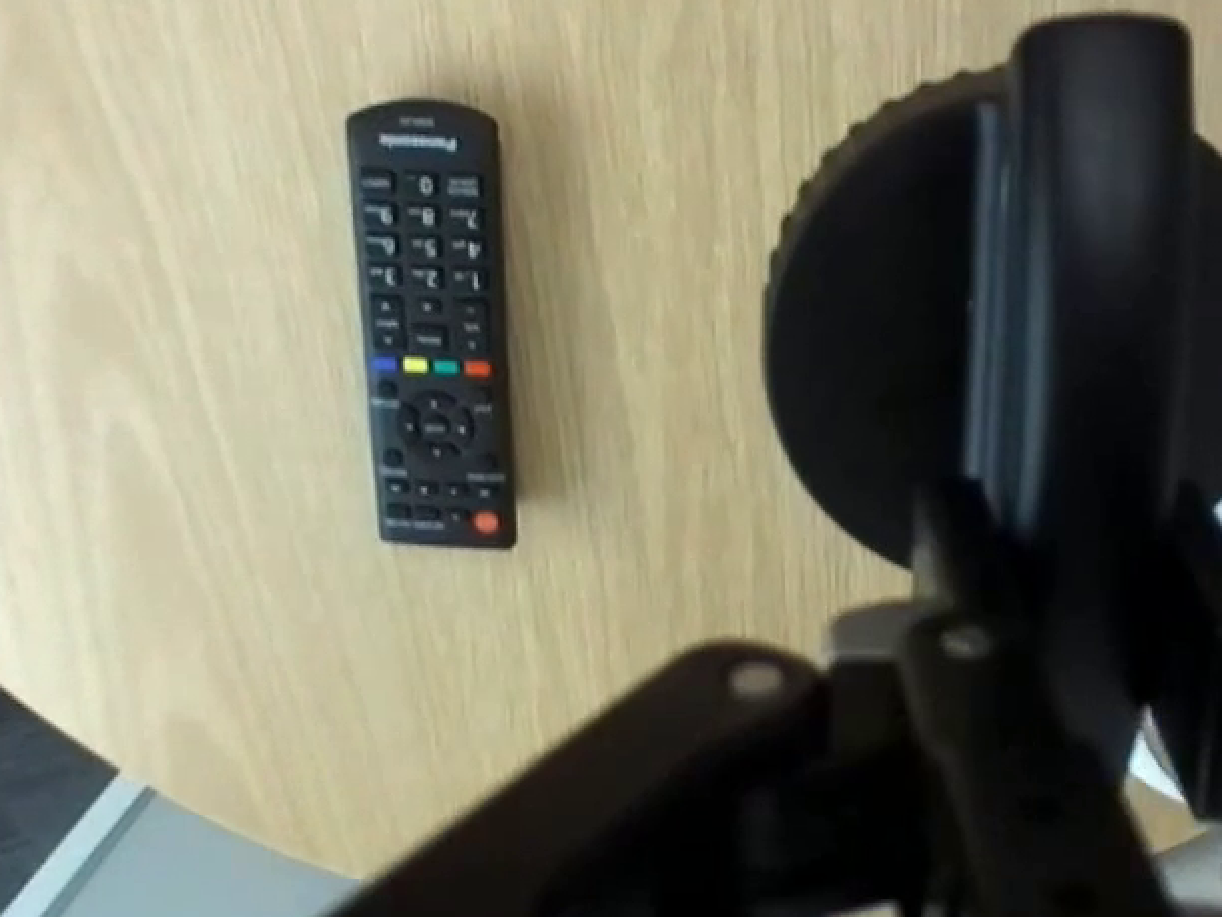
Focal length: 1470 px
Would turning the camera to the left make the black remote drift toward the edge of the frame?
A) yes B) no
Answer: B) no
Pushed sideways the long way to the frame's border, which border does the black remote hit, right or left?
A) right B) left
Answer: A) right
